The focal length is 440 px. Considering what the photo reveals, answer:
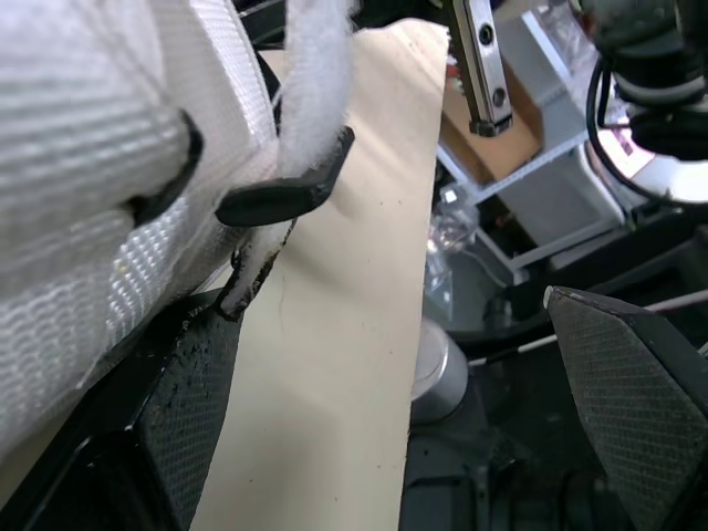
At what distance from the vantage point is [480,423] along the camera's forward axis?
1.055 ft

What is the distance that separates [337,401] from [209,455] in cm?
5.3

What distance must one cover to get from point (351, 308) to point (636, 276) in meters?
0.407

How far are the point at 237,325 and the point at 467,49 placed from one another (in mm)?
115

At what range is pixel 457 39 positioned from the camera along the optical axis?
14.0cm

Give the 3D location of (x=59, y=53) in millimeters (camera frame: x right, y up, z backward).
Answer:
(-30, 22, -44)

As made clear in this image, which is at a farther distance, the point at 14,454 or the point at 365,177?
the point at 365,177

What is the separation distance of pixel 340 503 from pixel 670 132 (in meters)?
0.289

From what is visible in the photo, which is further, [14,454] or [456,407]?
[456,407]

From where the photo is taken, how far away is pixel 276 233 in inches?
3.05

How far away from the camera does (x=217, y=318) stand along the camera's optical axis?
7.8 centimetres

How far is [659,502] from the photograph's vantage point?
2.52 inches

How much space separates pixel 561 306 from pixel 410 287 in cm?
8.4

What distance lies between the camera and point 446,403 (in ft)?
1.094

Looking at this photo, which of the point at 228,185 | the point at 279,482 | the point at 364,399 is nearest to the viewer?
the point at 228,185

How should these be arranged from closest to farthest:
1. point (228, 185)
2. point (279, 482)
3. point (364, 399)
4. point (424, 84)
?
1. point (228, 185)
2. point (279, 482)
3. point (364, 399)
4. point (424, 84)

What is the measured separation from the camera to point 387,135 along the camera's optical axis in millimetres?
220

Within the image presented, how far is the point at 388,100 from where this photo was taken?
0.779 feet

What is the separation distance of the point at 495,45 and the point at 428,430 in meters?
0.267

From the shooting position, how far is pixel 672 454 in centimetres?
6.2

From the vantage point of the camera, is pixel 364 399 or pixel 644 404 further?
pixel 364 399

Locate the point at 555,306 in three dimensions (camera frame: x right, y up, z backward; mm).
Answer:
(46, -10, -99)

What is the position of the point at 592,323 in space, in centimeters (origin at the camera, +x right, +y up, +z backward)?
(4.6, -1.1, -8.4)
